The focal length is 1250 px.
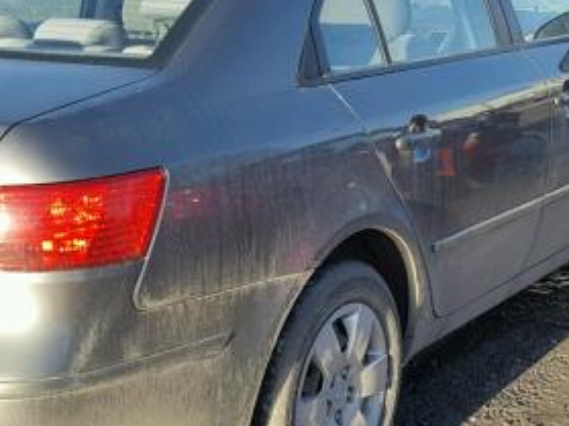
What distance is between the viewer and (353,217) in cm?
316

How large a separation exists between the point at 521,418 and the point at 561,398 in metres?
0.25

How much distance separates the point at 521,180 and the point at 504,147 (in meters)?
0.18

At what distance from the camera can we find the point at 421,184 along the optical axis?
3473 millimetres

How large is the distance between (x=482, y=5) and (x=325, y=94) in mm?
1121

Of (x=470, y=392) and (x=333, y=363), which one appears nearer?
(x=333, y=363)

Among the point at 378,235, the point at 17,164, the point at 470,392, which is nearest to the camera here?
the point at 17,164

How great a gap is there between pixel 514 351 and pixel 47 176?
2.63 m

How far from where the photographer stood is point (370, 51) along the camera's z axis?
11.3 feet

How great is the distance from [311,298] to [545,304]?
7.79ft

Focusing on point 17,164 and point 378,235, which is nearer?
point 17,164

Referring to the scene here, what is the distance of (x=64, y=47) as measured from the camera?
3.08 metres

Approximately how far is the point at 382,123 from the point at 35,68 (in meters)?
0.94

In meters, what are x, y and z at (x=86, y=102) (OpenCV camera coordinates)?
(-0.42, -0.23, 2.63)

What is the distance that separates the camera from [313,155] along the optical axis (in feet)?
9.92

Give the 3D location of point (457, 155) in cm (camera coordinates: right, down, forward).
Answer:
(49, -16, 365)

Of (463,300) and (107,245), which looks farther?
(463,300)

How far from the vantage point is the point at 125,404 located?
2.60 metres

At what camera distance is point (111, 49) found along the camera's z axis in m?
3.02

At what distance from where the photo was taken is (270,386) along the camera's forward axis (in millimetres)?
2988

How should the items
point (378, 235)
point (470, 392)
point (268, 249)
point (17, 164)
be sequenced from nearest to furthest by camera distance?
point (17, 164) < point (268, 249) < point (378, 235) < point (470, 392)

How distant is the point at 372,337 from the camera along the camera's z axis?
134 inches

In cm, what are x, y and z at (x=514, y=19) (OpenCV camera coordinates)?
(75, -64, 423)
